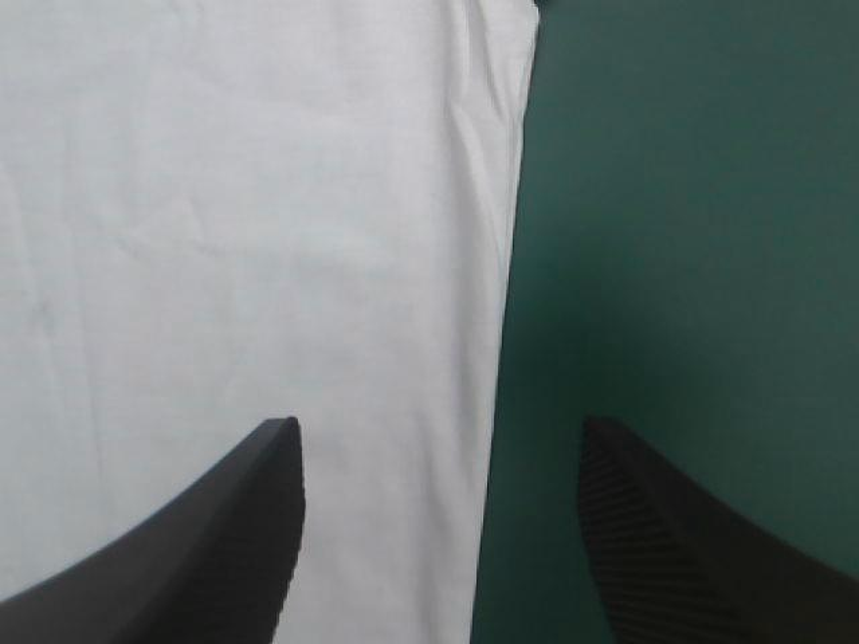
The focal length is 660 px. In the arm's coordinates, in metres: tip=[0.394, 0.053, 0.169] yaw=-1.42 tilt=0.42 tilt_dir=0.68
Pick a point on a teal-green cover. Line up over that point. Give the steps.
Teal-green cover: at (671, 203)
Where the gripper would land: (490, 394)
Error right in the picture ~ 0.051 m
Error up in the picture ~ 0.059 m
Picture right, in the arm's axes = (cos(yaw), sin(yaw)) = (cos(-1.42), sin(-1.42)) = (0.150, -0.989)
Picture up, in the arm's axes = (-sin(yaw), cos(yaw)) = (0.989, 0.150)
Move = error right * picture right + error up * picture up = 0.051 * (0.150, -0.989) + 0.059 * (0.989, 0.150) = (0.066, -0.042) m
Goal = tip + move = (0.394, 0.053) + (0.066, -0.042) = (0.460, 0.011) m
Length of the move = sqrt(0.066**2 + (-0.042)**2) = 0.078 m
Lined up already (within 0.02 m)? 0.078 >= 0.02, so no
